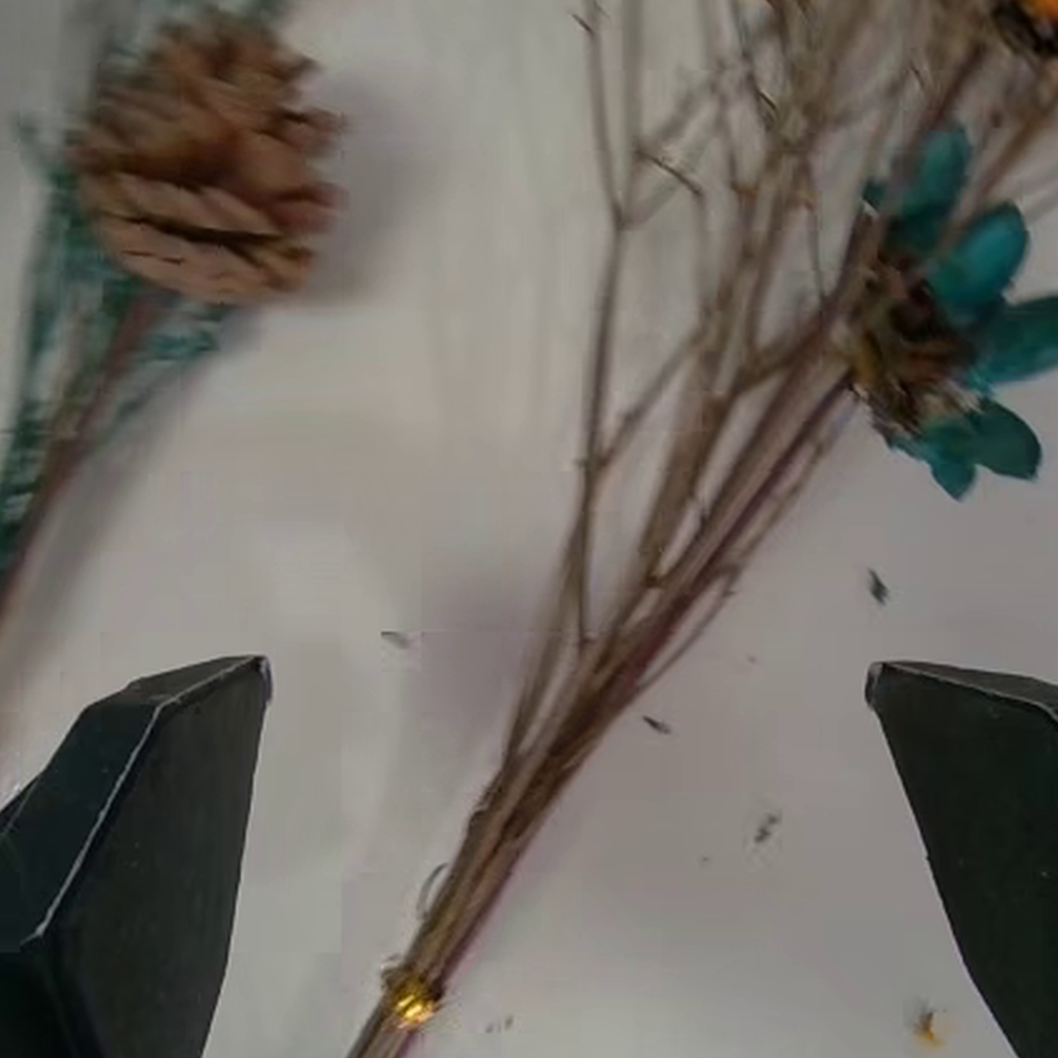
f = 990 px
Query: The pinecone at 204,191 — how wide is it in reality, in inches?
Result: I'd say 1.6 in.
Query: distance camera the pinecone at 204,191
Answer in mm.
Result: The camera is 156 mm from the pinecone at 204,191.
